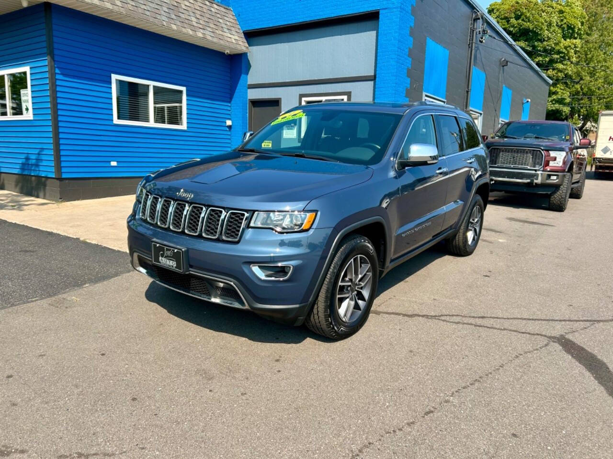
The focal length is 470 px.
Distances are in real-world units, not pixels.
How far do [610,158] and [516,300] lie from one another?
2110cm

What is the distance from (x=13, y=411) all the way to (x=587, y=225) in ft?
32.5

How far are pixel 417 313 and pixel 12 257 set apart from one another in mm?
4582

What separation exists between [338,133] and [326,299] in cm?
185

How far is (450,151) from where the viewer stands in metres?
5.42

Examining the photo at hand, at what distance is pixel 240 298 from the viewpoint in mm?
3158

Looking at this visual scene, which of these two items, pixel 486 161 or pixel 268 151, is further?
pixel 486 161

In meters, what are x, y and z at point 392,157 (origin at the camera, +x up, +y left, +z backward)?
(0.63, -0.75, -4.09)

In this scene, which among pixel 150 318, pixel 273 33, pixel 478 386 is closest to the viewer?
pixel 478 386

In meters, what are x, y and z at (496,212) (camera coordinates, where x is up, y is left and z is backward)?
(0.39, -4.28, -10.59)

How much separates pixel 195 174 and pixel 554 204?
9648 mm

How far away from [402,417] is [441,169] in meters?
2.98

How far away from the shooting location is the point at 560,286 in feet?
17.3

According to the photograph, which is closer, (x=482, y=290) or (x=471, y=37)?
(x=482, y=290)

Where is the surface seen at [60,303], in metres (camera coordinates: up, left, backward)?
(-0.67, 2.22, -4.25)

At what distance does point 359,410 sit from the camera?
2.77 m

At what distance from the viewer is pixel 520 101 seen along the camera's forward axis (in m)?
26.1

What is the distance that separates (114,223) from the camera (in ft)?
24.5

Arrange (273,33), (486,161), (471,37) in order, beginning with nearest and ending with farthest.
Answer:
(486,161)
(273,33)
(471,37)

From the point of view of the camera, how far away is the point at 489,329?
400 centimetres

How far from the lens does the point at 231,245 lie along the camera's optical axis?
10.2ft

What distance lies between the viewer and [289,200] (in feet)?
10.3

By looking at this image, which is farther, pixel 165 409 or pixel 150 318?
pixel 150 318
